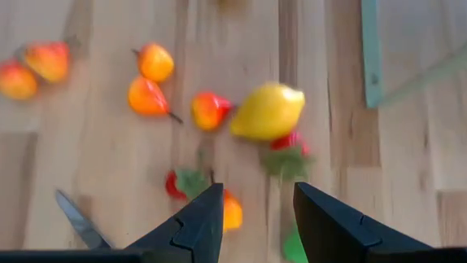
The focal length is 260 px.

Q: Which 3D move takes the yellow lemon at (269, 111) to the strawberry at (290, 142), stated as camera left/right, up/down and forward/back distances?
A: right by 1.7 centimetres, then down by 2.3 centimetres, then forward by 0.3 centimetres
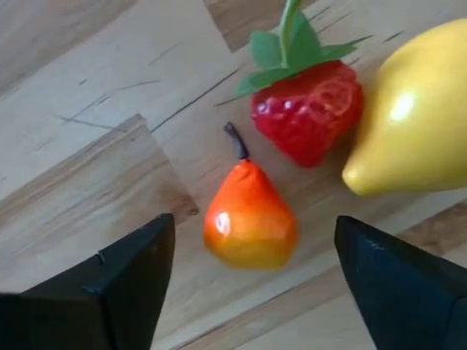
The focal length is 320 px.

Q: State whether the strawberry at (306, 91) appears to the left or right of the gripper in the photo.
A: right
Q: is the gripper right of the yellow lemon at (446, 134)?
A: no
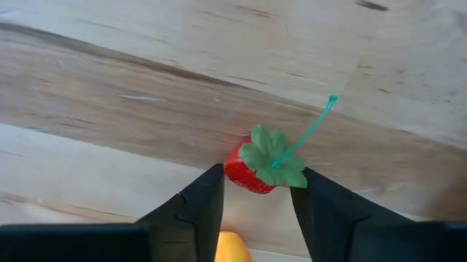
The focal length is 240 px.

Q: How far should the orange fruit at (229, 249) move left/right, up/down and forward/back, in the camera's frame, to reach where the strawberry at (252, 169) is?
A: right by 0.9 centimetres, then up by 4.5 centimetres, then back by 3.0 centimetres
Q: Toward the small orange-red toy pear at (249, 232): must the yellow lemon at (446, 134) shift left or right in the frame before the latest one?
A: left
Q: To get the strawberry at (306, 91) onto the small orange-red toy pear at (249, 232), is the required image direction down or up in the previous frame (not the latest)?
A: down
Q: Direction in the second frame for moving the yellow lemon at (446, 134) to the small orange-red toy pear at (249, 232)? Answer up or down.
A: down
